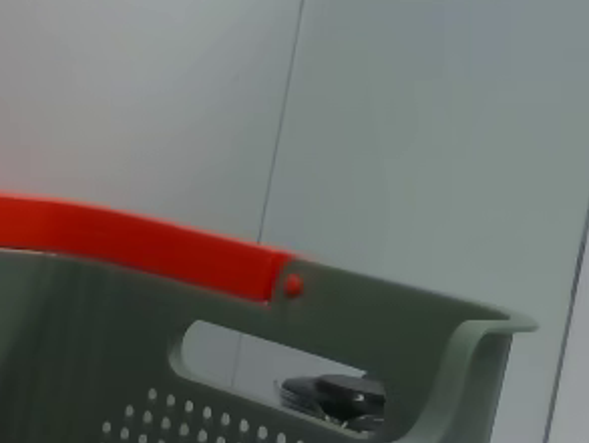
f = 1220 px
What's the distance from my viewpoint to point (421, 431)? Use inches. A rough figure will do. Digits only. 14
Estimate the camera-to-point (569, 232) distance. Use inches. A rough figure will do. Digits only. 38
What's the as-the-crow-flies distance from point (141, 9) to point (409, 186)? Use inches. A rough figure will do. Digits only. 10
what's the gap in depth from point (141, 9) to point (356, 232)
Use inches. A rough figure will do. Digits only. 6
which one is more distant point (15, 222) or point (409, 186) point (409, 186)
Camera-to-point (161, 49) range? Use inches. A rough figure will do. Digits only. 24
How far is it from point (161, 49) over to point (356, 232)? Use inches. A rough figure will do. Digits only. 8
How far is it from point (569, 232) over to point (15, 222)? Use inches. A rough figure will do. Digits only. 21
